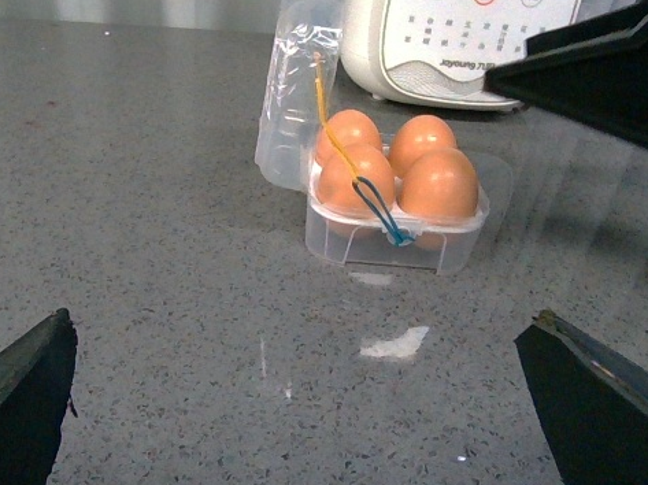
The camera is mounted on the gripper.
(1) Tell me the along-axis distance from the gripper's tips to the white kitchen appliance near x=469, y=2.
Solution: 393 millimetres
(2) Is the gap between the fingertips and the box near x=393, y=245 smaller than 500 millimetres?
Solution: Yes
(3) Which way is the white kitchen appliance near x=469, y=2 from the gripper, left or right?
Solution: Right
